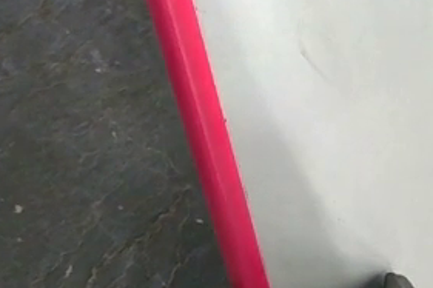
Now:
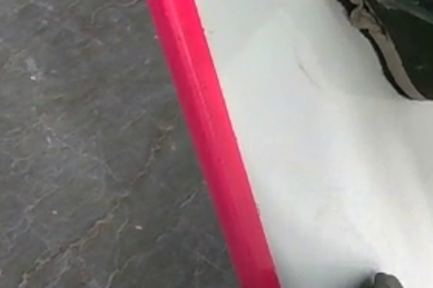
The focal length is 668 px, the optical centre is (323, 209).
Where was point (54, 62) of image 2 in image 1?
[118, 53]
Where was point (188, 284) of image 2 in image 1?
hidden
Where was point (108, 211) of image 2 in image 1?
[171, 205]
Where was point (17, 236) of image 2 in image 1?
[86, 232]
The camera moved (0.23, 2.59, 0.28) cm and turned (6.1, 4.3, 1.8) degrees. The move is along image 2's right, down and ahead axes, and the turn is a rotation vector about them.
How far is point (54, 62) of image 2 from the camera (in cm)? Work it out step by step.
Match in image 1: (118, 53)
Lens distortion: small
With the camera's turn undone = (118, 53) rotated by (-6.1, -4.3, -1.8) degrees = (62, 131)
Shift in y = 131 - 62 = 69 px
Pixels from centre = 131 - 209 = -78 px
Depth = (focal length * move down - pixels from centre * move ahead) / shift = (668 * 2.59 - (-78) * 0.28) / 69 = (1730.12 - (-21.84)) / 69 = 1751.96 / 69 = 25.4 cm
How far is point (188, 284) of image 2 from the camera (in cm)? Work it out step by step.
Match in image 1: hidden, so can't triangulate
Depth by eye: about 24.2 cm
